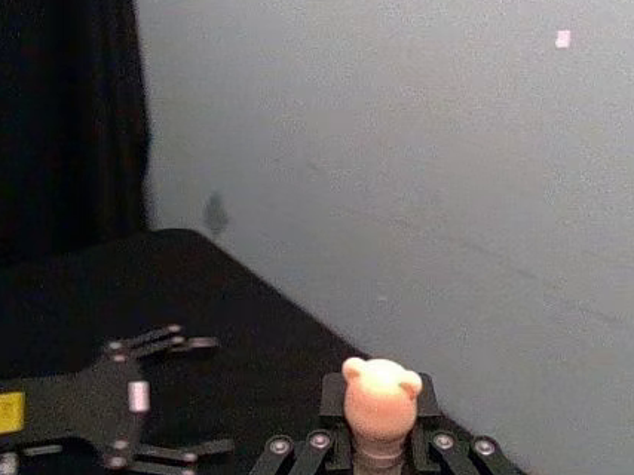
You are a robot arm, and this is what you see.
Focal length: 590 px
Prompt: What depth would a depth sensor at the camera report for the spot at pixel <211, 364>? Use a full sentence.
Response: The depth at the spot at pixel <211, 364> is 62.5 centimetres.

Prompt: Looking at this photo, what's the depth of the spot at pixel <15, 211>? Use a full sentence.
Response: Judging by eye, the spot at pixel <15, 211> is 92.7 centimetres from the camera.

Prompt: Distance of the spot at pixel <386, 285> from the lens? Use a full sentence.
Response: The spot at pixel <386, 285> appears at a camera distance of 59.7 centimetres.

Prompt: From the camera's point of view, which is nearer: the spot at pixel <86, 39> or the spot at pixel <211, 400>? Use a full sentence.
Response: Of the spot at pixel <86, 39> and the spot at pixel <211, 400>, the one in front from the camera's view is the spot at pixel <211, 400>.

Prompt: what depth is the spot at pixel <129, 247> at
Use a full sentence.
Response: The z-distance from the camera to the spot at pixel <129, 247> is 84.3 centimetres.

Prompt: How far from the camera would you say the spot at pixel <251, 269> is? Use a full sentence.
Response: Seen from the camera, the spot at pixel <251, 269> lies at a depth of 80.5 centimetres.

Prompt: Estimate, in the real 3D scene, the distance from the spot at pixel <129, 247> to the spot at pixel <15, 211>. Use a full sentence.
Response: Measured in 3D, the distance from the spot at pixel <129, 247> to the spot at pixel <15, 211> is 22.6 centimetres.

